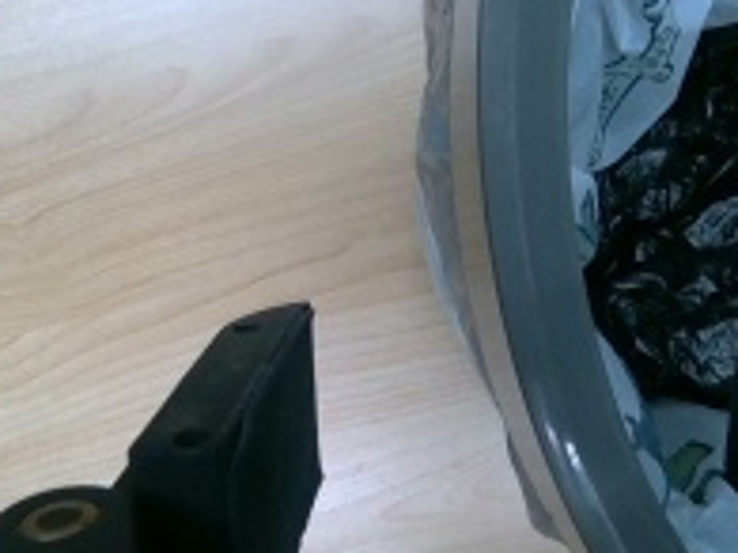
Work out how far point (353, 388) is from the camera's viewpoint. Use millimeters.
It's about 389mm away.
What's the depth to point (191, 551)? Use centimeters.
It's about 7.5cm away.
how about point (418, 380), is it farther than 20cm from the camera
yes
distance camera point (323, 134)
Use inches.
I'd say 15.0in.
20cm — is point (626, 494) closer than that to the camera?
yes
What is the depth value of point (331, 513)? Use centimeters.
I'd estimate 39.4cm.
